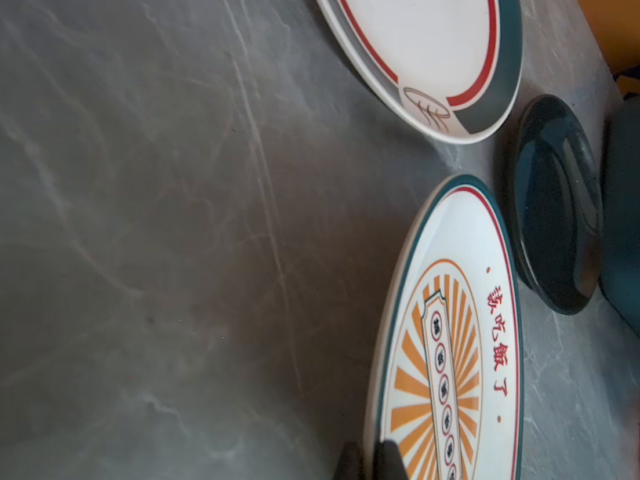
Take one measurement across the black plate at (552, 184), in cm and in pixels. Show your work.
True size ≈ 14.9 cm
Edge pixels: (549, 95), (560, 312)
Size in the image = √((560 - 549)² + (312 - 95)²) = 217 px
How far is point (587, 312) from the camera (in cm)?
35.1
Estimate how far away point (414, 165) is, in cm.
21.1
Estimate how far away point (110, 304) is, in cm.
11.3
